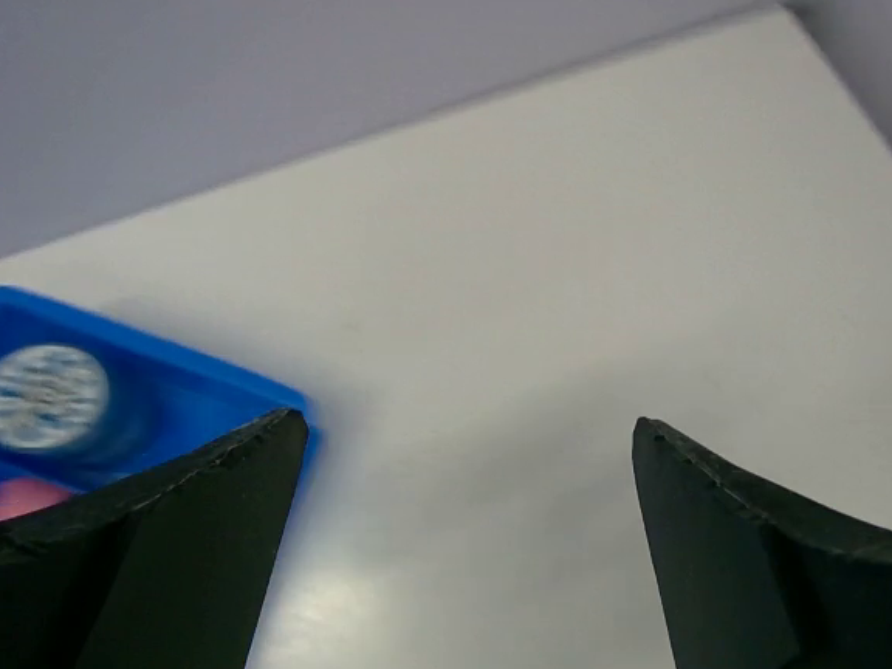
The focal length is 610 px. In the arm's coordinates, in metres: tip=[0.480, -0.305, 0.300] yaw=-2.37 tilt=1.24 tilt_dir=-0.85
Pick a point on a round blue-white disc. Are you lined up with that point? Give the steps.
Round blue-white disc: at (50, 386)
Going straight down, the gripper lands at: (417, 525)
Offset right in the image ≈ -0.208 m
Offset up in the image ≈ 0.061 m
Image right, in the arm's axes = (cos(yaw), sin(yaw)) = (cos(-2.37), sin(-2.37)) = (-0.717, -0.697)
Image up, in the arm's axes = (-sin(yaw), cos(yaw)) = (0.697, -0.717)
Move = offset right × image right + offset up × image up = -0.208 × (-0.717, -0.697) + 0.061 × (0.697, -0.717) = (0.192, 0.101) m
Goal = tip + move = (0.480, -0.305) + (0.192, 0.101) = (0.672, -0.204) m
Length of the move = √(0.192² + 0.101²) = 0.217 m
Lined up (within 0.02 m)? 0.217 ≥ 0.02, so no
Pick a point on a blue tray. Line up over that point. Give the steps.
Blue tray: at (208, 386)
Going straight down, the gripper lands at: (417, 525)
Offset right in the image ≈ -0.124 m
Offset up in the image ≈ 0.066 m
Image right, in the arm's axes = (cos(yaw), sin(yaw)) = (cos(-2.37), sin(-2.37)) = (-0.717, -0.697)
Image up, in the arm's axes = (-sin(yaw), cos(yaw)) = (0.697, -0.717)
Move = offset right × image right + offset up × image up = -0.124 × (-0.717, -0.697) + 0.066 × (0.697, -0.717) = (0.135, 0.039) m
Goal = tip + move = (0.480, -0.305) + (0.135, 0.039) = (0.615, -0.266) m
Length of the move = √(0.135² + 0.039²) = 0.141 m
Already lined up (within 0.02 m)? 0.141 ≥ 0.02, so no
